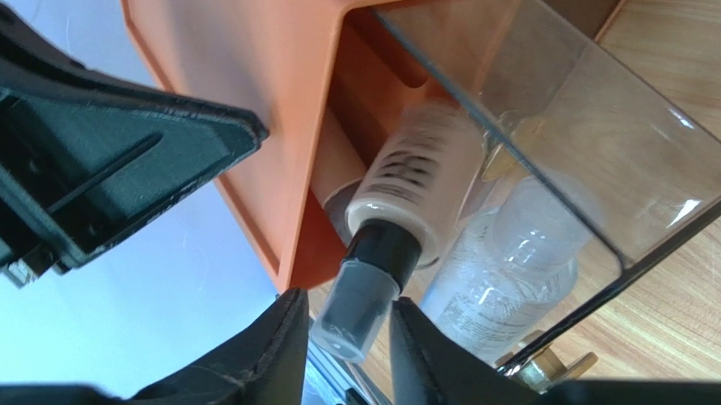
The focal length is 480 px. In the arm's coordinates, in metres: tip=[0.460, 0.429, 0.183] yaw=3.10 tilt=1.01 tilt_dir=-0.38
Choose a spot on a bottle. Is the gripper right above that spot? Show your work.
Bottle: at (412, 192)
Going straight down, the gripper lands at: (345, 301)
Offset right in the picture: about -0.011 m, ignoring height (the point only appears right of the landing spot because of the viewpoint)
Offset up in the picture: about 0.023 m
Picture right, in the arm's axes = (cos(yaw), sin(yaw)) = (cos(3.10), sin(3.10)) = (-0.999, 0.042)
Picture up, in the arm's axes = (-sin(yaw), cos(yaw)) = (-0.042, -0.999)
Move = offset right * picture right + offset up * picture up = -0.011 * (-0.999, 0.042) + 0.023 * (-0.042, -0.999) = (0.010, -0.023) m
New position = tip + move = (0.460, 0.429) + (0.010, -0.023) = (0.470, 0.406) m
Distance to move = sqrt(0.010^2 + (-0.023)^2) = 0.025 m
Lined up (within 0.02 m)? 0.025 >= 0.02, so no
